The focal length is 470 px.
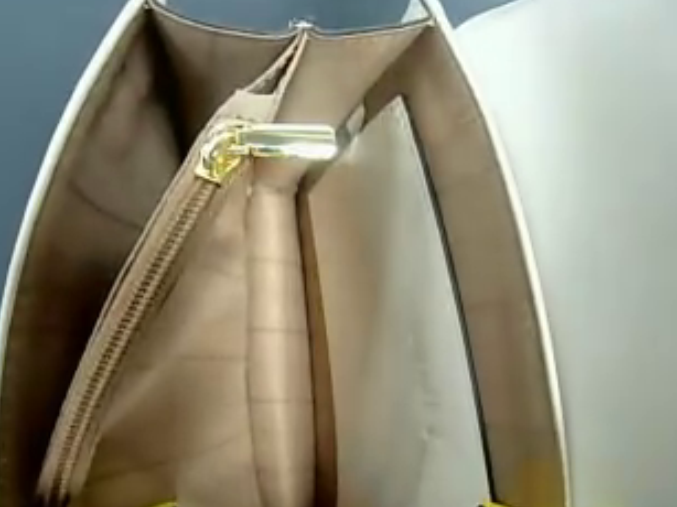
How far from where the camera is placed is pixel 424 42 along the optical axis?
12.3 cm

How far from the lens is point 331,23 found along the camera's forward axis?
25.5 cm

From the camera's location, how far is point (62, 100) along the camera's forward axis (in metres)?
0.172

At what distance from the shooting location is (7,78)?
161 millimetres

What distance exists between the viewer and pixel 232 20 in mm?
222

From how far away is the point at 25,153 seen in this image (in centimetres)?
16.0
